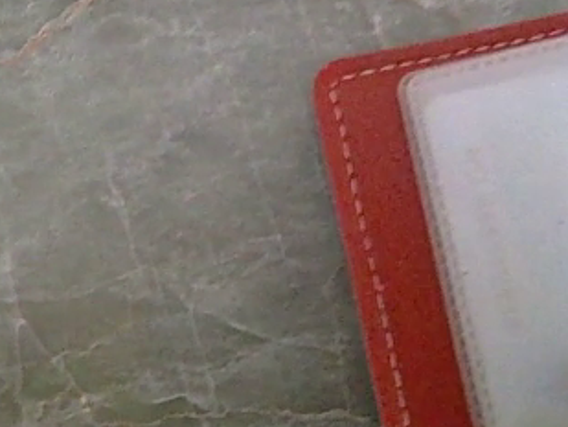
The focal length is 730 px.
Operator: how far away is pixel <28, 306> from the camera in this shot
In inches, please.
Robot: 4.8 inches
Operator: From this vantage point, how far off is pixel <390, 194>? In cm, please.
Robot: 11.4 centimeters
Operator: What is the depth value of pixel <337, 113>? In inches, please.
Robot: 4.5 inches
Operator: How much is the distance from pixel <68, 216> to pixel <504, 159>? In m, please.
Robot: 0.071 meters
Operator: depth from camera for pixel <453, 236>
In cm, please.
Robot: 11.3 centimeters
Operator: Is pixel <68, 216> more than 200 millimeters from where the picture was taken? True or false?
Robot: false
